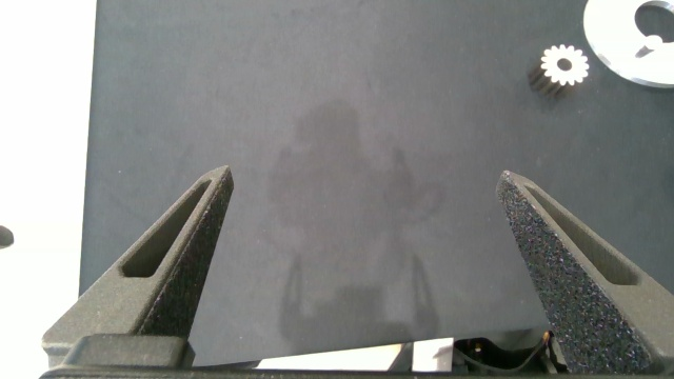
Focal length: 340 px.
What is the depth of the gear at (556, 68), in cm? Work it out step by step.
True span ≈ 3.9 cm
Edge pixels: (547, 50), (566, 86)
Span in pixels = √((566 - 547)² + (86 - 50)²) = 41 px
Depth = focal length · true span / span in pixels = 340 · 3.9 / 41 = 32.3 cm
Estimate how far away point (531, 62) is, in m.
0.349
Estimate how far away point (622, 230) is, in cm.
30.9
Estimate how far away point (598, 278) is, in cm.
7.7
